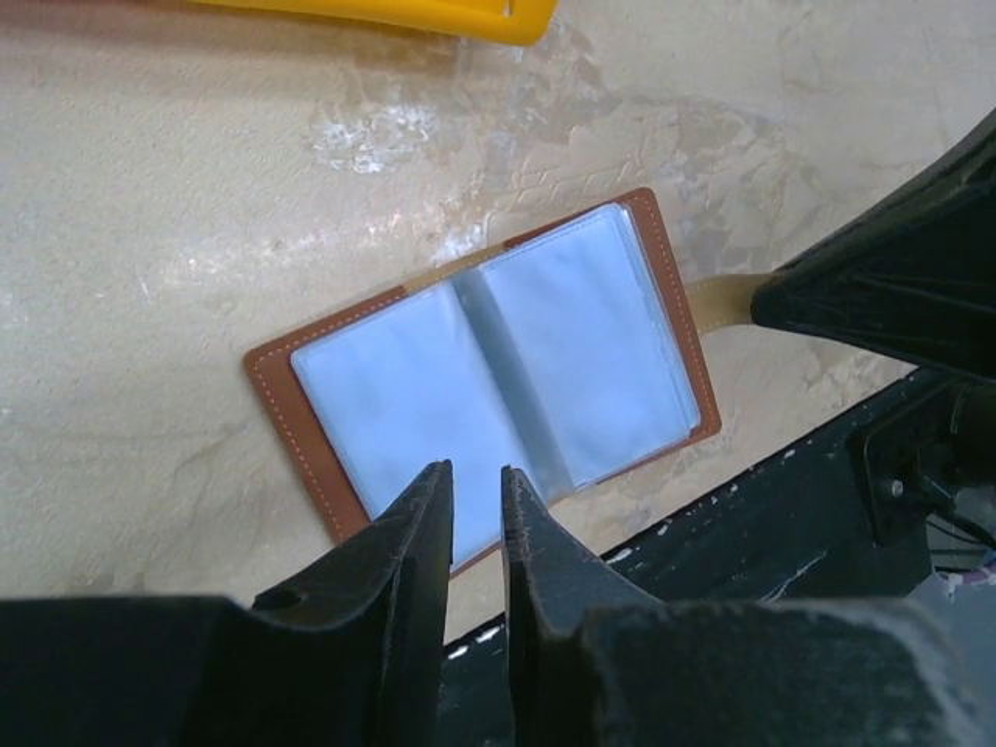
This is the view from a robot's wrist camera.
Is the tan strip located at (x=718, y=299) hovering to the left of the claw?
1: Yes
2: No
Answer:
2
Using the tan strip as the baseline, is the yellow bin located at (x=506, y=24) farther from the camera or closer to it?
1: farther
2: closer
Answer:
2
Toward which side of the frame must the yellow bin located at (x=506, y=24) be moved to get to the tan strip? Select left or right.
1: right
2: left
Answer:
1
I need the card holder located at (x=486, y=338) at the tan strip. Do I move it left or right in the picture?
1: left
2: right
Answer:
2
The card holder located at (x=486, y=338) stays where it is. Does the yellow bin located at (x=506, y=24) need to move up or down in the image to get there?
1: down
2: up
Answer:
1
